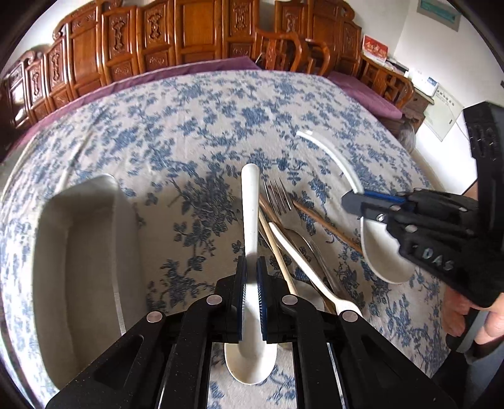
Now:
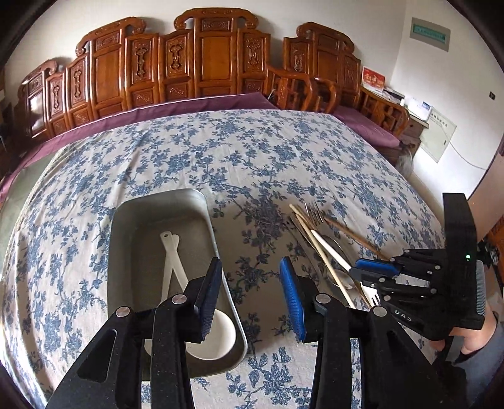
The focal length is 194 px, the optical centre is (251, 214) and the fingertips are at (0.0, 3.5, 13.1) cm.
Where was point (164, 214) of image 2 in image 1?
[94, 205]
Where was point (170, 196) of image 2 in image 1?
[90, 185]
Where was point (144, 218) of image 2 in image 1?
[74, 212]
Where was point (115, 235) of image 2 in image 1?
[42, 236]
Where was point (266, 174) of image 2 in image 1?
[223, 143]
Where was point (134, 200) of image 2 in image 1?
[60, 194]
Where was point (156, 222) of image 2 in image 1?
[92, 213]
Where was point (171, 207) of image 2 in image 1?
[95, 197]
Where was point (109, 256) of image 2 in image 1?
[35, 261]
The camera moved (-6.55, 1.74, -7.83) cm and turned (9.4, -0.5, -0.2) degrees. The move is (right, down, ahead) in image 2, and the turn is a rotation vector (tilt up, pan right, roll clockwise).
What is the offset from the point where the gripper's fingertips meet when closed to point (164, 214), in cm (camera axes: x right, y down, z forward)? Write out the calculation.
In image 1: (94, 205)
Lens distortion: too large to triangulate
Estimated depth ≈ 24.8 cm
Right of the camera ≈ -11.9 cm
Down from the camera ≈ 0.1 cm
Offset = (right, down, depth) - fingertips = (-11.9, 0.1, 24.8) - (0.0, 3.5, 13.1) = (-11.9, -3.4, 11.7) cm
Is that point where the fingertips would close? no
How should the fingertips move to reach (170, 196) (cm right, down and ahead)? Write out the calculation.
In image 1: (90, 185)
Lens distortion: too large to triangulate
Estimated depth ≈ 23.4 cm
Right of the camera ≈ -10.5 cm
Down from the camera ≈ -2.3 cm
Offset = (right, down, depth) - fingertips = (-10.5, -2.3, 23.4) - (0.0, 3.5, 13.1) = (-10.5, -5.8, 10.3) cm
Is that point where the fingertips would close? no
